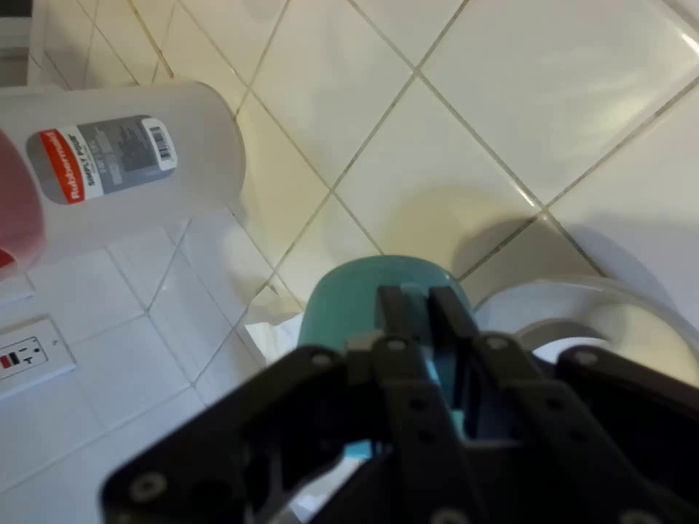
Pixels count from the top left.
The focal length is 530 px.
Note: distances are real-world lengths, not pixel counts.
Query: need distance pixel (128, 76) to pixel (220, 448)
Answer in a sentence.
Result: Measured point to point, pixel (128, 76) and pixel (220, 448) are 20.8 inches apart.
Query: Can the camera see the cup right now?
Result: yes
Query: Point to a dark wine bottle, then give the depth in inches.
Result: I'd need a view that shows the dark wine bottle, and this one doesn't.
